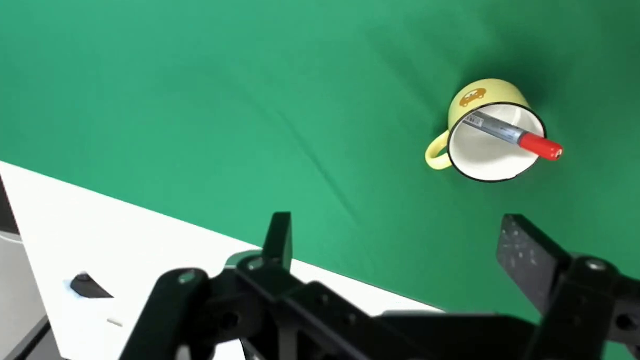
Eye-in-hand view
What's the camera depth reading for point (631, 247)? Approximately 543 mm.
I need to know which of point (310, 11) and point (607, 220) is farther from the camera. I'd go with point (607, 220).
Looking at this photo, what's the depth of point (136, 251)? 793 mm, roughly.
